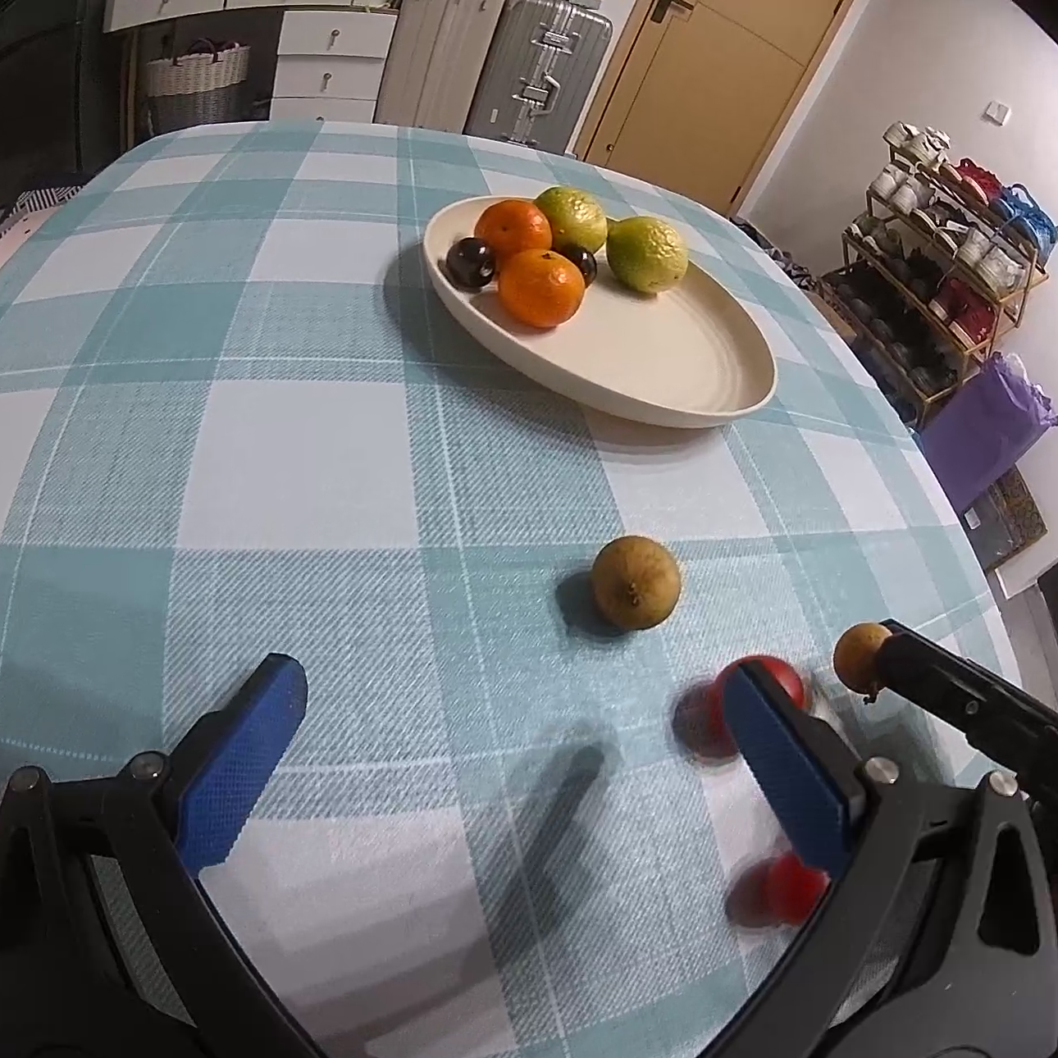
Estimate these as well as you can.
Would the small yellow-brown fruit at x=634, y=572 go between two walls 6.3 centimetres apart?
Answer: Yes
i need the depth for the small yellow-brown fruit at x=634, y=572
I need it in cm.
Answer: I'd estimate 15.9 centimetres.
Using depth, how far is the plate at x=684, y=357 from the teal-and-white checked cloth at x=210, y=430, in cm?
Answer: Somewhere around 26.2 centimetres.
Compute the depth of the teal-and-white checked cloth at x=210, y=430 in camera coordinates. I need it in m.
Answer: It's about 0.170 metres away.
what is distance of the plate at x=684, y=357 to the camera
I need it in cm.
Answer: Roughly 29.0 centimetres from the viewpoint.
